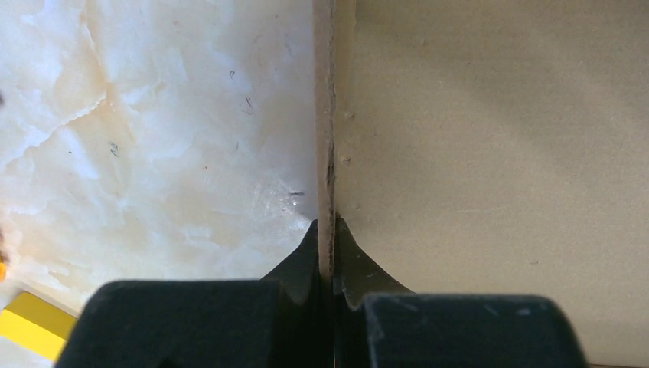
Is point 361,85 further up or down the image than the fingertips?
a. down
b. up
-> b.
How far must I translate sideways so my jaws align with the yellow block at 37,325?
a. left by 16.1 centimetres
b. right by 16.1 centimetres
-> a.
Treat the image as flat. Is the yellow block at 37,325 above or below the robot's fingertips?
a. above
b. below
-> b.
